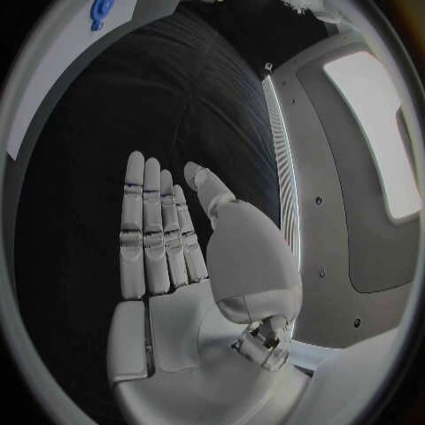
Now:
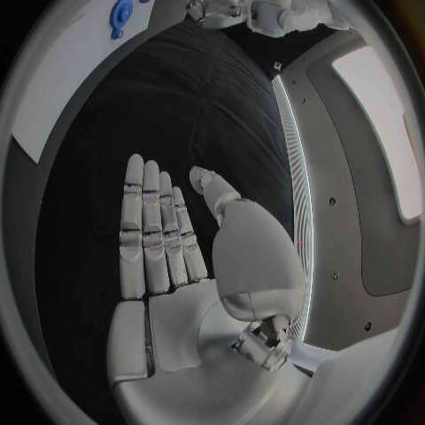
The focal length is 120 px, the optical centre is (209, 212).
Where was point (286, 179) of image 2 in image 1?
[273, 178]
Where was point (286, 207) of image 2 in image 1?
[273, 206]
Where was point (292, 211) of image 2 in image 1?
[279, 210]
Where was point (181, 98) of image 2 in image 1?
[167, 93]
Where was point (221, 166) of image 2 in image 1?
[208, 164]
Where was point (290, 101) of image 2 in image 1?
[280, 102]
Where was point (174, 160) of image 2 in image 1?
[158, 156]
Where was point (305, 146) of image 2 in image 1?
[292, 146]
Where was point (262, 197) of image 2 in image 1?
[248, 196]
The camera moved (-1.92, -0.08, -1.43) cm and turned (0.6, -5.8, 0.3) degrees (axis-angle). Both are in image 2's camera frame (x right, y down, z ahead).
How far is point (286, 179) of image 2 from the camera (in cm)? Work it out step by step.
Same point in image 1: (273, 178)
Lens distortion: too large to triangulate
Depth ≈ 106.2 cm
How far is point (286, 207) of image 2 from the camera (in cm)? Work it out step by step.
Same point in image 1: (273, 206)
Lens distortion: too large to triangulate
Depth ≈ 99.2 cm
